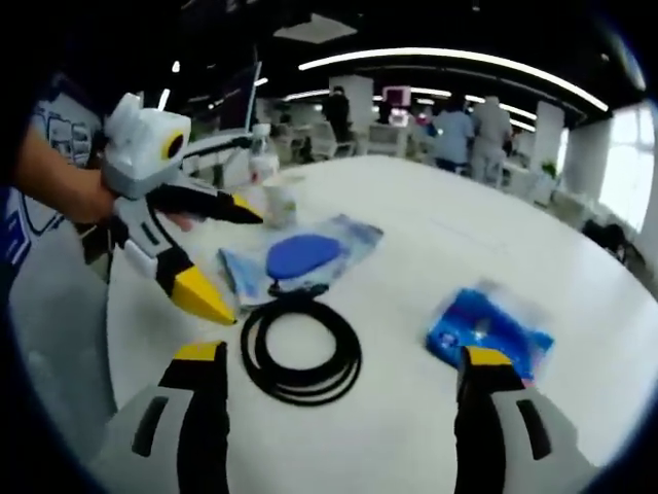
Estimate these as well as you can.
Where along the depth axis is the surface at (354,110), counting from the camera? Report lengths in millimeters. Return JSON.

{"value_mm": 4283}

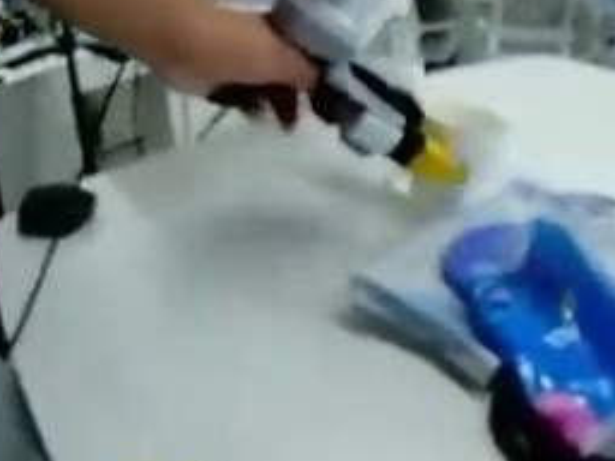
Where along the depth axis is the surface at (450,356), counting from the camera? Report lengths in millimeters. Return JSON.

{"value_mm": 253}

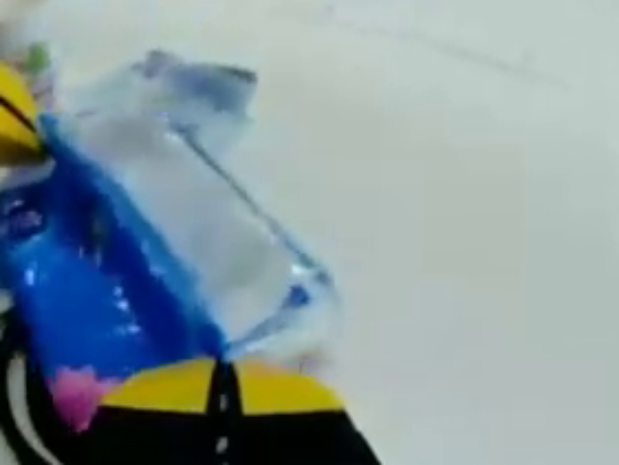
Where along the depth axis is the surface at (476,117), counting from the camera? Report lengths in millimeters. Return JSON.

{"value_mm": 312}

